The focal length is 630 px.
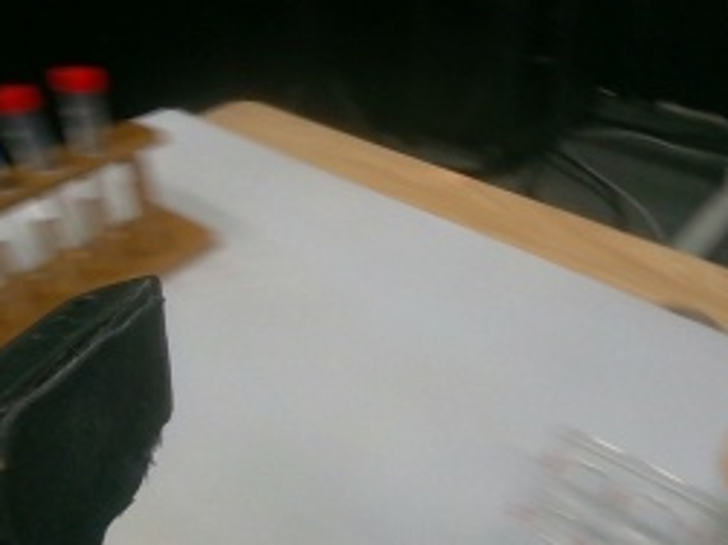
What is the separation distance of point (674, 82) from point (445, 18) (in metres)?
0.964

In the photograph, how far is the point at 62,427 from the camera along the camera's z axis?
0.067m

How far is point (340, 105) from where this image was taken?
67.14 inches

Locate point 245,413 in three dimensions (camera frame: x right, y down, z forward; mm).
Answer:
(-64, 76, 347)

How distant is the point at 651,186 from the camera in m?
1.713

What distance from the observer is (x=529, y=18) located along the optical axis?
154.8 centimetres

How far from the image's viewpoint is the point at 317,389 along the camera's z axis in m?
0.357

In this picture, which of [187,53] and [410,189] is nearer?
[410,189]

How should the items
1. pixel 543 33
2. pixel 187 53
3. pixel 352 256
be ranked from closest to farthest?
pixel 352 256 → pixel 187 53 → pixel 543 33

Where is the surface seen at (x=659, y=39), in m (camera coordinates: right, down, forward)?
(0.951, -0.750, 1.951)

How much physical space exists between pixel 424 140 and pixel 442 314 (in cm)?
139.1

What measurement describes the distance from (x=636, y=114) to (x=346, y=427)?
207.6cm

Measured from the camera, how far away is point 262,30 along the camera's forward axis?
5.267 feet

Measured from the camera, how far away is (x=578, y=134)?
1977mm

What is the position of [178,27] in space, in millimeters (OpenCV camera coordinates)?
(-411, -548, 1427)

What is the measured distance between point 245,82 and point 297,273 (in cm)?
130.6

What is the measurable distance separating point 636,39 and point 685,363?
6.412ft

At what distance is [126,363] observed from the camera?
0.078m

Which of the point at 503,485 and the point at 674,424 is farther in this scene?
the point at 674,424

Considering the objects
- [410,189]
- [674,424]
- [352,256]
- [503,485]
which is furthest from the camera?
[410,189]

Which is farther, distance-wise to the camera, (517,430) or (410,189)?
(410,189)

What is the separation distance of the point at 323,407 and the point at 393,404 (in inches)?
1.49

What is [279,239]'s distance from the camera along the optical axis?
480 mm
